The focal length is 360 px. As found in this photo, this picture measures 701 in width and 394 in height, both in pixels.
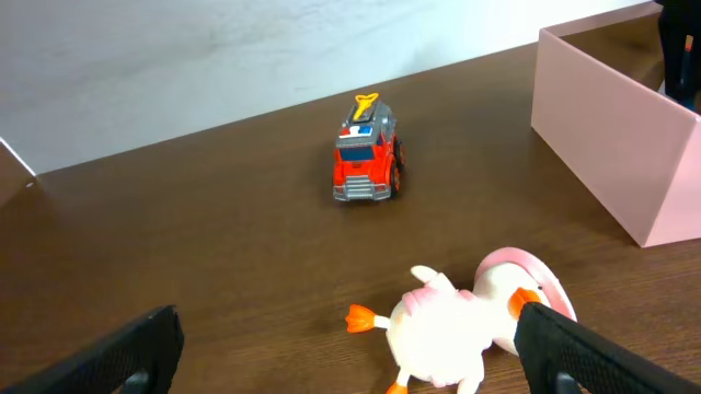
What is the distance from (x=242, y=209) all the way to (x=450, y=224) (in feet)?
0.747

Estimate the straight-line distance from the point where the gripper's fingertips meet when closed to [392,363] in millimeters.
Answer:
153

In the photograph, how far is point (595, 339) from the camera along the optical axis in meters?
0.070

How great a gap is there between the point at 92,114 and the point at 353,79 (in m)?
0.435

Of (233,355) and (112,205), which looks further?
(112,205)

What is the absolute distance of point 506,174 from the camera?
1.113 ft

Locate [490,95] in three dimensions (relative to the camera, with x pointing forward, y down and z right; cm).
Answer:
(46.2, -13.3, 18.1)

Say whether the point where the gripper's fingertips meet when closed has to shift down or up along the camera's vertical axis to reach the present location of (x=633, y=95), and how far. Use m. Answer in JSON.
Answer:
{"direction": "up", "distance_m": 0.099}

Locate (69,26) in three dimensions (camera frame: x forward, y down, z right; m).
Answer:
(0.505, -0.246, -0.405)

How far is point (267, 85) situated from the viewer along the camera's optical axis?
22.60 inches

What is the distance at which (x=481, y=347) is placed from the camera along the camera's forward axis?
0.192 metres

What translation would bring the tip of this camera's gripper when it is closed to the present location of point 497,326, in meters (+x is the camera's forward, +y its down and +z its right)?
(0.099, 0.037, 0.081)

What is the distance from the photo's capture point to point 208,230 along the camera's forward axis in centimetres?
38.6

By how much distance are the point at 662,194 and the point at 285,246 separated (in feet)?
0.939

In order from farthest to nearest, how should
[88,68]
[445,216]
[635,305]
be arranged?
[88,68] > [445,216] > [635,305]

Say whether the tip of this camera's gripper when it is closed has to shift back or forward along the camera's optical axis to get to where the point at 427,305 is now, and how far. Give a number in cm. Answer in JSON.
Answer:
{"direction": "forward", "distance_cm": 10.2}

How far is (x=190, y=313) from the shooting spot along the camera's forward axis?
0.986 feet

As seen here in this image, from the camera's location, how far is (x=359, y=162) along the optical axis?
1.076ft

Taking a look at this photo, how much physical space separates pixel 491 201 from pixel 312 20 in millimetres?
382

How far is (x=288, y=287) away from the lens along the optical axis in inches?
11.69

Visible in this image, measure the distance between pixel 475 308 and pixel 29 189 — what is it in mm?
738

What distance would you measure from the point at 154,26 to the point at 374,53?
325 mm

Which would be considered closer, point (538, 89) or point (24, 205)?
point (538, 89)

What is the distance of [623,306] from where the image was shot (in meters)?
0.219

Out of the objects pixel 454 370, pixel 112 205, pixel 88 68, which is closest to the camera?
pixel 454 370

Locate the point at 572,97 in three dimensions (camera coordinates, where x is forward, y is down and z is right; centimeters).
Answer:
(29.3, -8.3, 18.4)
